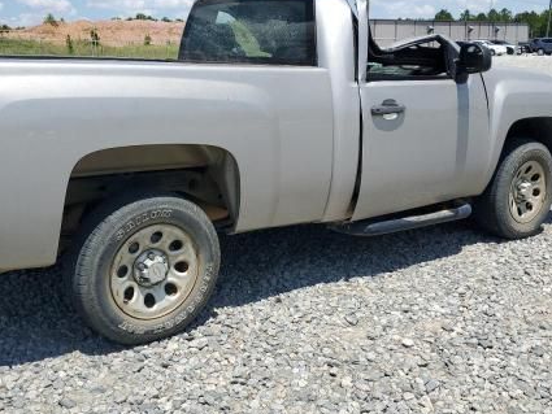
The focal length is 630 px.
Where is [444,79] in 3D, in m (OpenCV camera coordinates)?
(1.17, -0.89, 4.43)

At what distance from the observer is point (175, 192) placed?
366 centimetres

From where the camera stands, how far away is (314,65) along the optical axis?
12.3ft

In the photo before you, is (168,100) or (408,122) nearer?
(168,100)

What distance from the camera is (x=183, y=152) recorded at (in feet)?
11.6

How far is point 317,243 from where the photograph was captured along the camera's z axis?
5.07m

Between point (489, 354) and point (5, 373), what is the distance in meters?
2.52

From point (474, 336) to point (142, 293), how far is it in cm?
189

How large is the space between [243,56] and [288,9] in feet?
1.51

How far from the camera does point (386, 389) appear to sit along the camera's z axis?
3.13m

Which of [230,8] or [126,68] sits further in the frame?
[230,8]

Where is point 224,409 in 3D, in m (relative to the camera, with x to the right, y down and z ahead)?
(-0.24, 0.93, 2.92)

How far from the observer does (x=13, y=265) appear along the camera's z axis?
9.81 feet

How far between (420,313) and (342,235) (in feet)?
4.59

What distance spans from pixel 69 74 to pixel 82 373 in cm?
149

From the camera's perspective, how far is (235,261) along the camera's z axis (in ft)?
15.2

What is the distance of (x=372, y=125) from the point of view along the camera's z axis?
3.94 m

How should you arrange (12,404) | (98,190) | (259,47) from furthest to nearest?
(259,47) > (98,190) > (12,404)

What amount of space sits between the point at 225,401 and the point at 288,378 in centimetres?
38

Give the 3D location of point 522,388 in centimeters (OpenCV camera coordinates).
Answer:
(119, 87, 319)

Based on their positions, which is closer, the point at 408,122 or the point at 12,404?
the point at 12,404

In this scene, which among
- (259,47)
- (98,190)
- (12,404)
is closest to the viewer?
(12,404)

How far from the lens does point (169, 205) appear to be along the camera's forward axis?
330 cm
